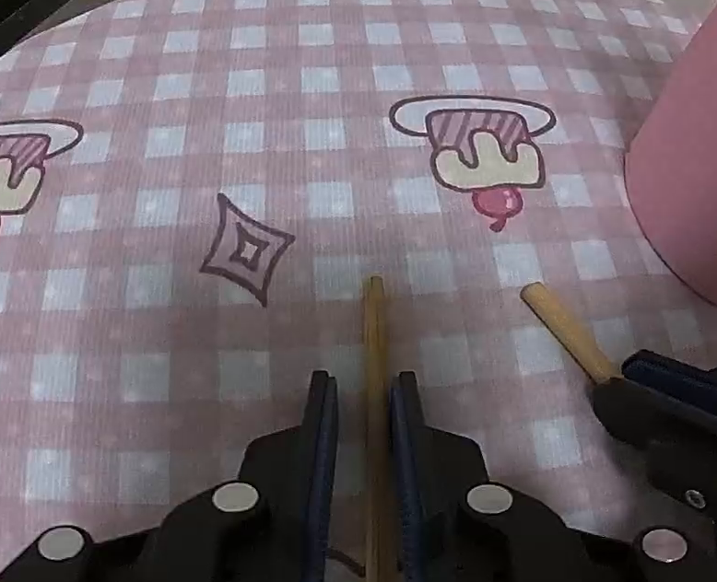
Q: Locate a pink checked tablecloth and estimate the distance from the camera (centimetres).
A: (173, 122), 16 cm
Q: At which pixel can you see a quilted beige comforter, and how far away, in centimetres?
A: I can't see the quilted beige comforter here.
